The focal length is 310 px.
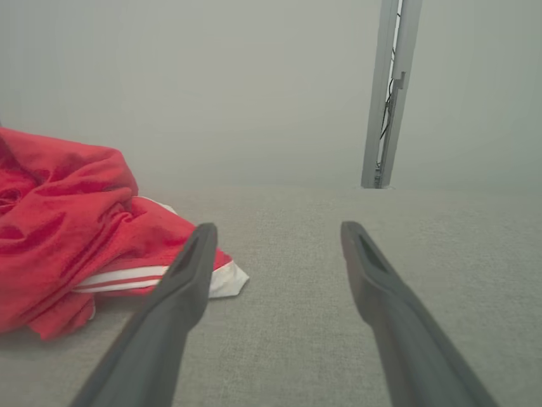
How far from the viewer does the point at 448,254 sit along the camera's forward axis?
0.973 ft

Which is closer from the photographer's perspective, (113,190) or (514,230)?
(113,190)

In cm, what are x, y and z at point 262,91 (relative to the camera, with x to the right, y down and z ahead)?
(-1.8, -24.4, 68.4)

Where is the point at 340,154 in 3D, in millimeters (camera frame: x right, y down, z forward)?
(163, -114, 724)

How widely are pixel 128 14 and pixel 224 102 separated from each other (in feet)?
0.84

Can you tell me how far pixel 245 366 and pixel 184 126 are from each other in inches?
25.42

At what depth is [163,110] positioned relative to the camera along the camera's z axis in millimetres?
741

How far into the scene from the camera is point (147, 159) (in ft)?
2.66

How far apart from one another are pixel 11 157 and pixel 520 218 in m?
0.53

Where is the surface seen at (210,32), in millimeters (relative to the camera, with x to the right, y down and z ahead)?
(-123, -349, 645)

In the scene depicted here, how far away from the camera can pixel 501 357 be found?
0.20 m

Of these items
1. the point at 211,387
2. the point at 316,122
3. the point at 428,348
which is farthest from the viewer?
the point at 316,122

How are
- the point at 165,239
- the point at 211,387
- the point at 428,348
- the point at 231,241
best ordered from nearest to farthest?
1. the point at 428,348
2. the point at 211,387
3. the point at 165,239
4. the point at 231,241

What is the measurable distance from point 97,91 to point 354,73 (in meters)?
0.59

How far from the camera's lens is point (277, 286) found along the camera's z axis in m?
0.27

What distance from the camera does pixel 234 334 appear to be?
0.23 metres

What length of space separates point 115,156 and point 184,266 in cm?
26.2

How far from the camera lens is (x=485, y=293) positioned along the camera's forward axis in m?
0.25

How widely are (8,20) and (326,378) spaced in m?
0.95

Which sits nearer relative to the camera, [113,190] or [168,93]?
[113,190]

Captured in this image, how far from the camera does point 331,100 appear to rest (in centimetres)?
66.9

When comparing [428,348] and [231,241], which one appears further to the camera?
[231,241]

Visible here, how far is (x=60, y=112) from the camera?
78.6 centimetres
